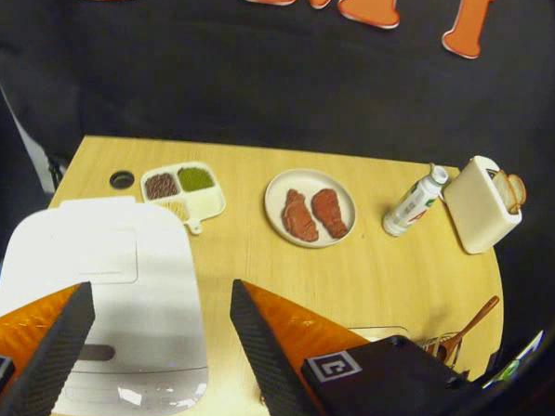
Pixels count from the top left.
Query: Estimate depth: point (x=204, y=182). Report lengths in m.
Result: 0.59 m
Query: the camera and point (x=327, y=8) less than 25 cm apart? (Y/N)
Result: N
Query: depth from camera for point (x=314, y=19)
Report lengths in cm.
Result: 48 cm
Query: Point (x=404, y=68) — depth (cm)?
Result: 59 cm
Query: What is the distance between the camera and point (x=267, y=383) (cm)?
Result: 10 cm
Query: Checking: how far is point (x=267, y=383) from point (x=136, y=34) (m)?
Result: 0.65 m
